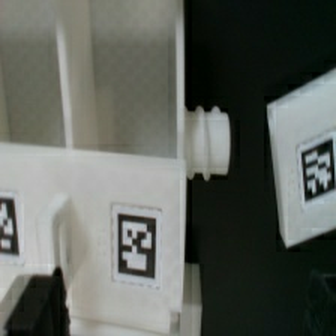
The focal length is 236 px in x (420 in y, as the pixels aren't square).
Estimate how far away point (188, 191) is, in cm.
17.6
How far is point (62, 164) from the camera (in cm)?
12.0
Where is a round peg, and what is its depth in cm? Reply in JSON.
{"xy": [210, 140], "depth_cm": 13.0}
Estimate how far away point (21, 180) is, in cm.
12.3
